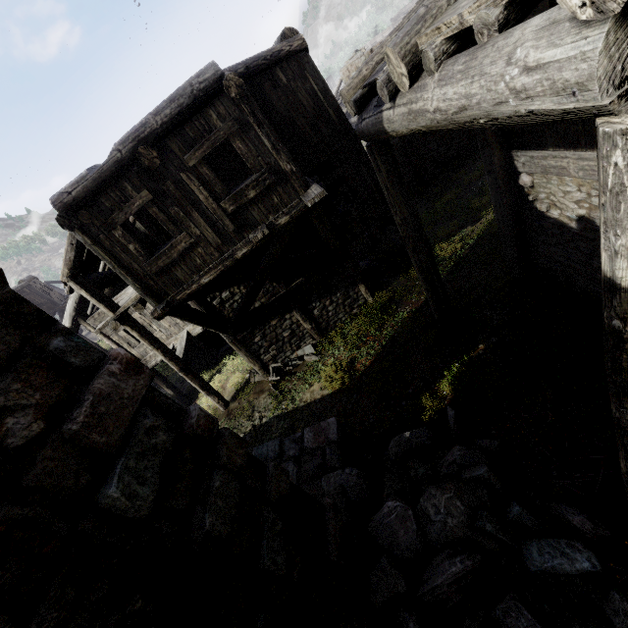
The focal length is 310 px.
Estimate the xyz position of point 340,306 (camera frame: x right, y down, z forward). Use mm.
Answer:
(997, -272, 11602)

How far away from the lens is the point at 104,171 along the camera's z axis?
21.0ft

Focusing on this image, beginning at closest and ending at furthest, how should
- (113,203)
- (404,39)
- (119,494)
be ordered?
(119,494), (404,39), (113,203)

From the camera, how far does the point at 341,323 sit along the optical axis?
12.0 m

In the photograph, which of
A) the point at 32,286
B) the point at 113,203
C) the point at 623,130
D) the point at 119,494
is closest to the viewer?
the point at 623,130

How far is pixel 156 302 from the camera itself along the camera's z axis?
25.6ft

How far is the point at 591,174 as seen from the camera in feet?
14.4

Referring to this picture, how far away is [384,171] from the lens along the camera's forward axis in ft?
18.7

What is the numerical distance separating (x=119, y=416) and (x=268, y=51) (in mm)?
9417

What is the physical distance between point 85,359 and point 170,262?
5.62 m

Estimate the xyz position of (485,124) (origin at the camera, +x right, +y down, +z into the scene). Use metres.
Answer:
(1.37, -1.51, 2.50)

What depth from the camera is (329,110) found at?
8.90m

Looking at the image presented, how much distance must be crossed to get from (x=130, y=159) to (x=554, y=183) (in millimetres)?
7899

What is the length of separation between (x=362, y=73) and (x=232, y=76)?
2.80 meters

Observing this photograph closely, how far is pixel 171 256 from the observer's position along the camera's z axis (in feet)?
24.3

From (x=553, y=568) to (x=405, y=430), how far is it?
316 cm

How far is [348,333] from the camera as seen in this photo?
1123 cm

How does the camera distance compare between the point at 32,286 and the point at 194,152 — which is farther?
the point at 32,286

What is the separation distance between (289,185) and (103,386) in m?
6.24

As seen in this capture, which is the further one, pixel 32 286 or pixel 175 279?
pixel 32 286

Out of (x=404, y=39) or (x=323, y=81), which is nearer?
(x=404, y=39)

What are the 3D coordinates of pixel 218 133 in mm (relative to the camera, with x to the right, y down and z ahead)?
(-1989, -3743, 6527)

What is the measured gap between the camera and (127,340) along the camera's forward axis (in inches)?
512
